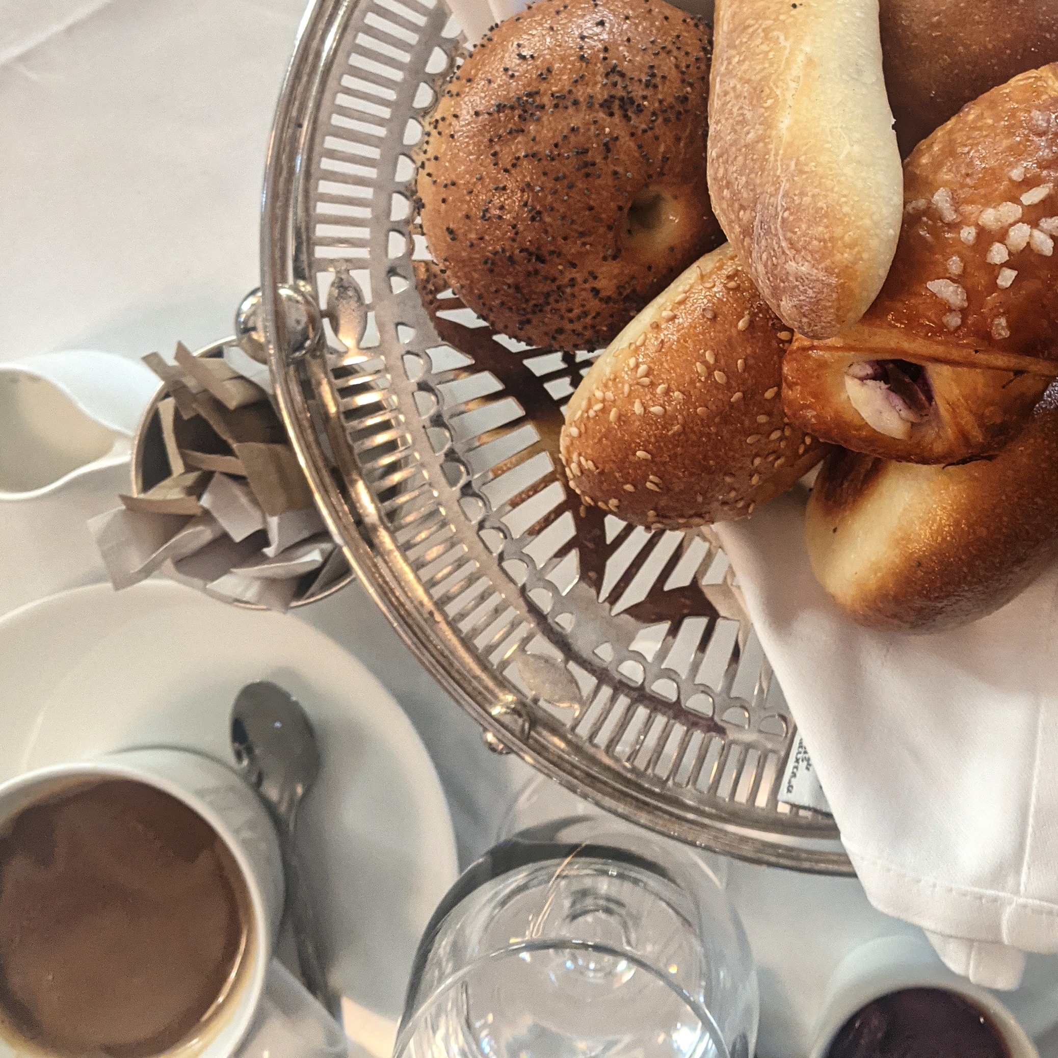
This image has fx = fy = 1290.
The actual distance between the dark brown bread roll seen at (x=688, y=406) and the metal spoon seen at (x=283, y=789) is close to 20.7cm.
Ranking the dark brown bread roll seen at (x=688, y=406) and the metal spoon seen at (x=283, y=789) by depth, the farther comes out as the metal spoon.
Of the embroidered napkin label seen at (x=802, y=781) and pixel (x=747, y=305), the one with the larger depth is the embroidered napkin label seen at (x=802, y=781).
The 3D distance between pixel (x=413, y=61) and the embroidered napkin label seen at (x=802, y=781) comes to 25.9cm.
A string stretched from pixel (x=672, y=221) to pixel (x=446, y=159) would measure 6.7cm.
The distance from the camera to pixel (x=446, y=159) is 36.7cm.
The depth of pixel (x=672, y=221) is 37.1cm.
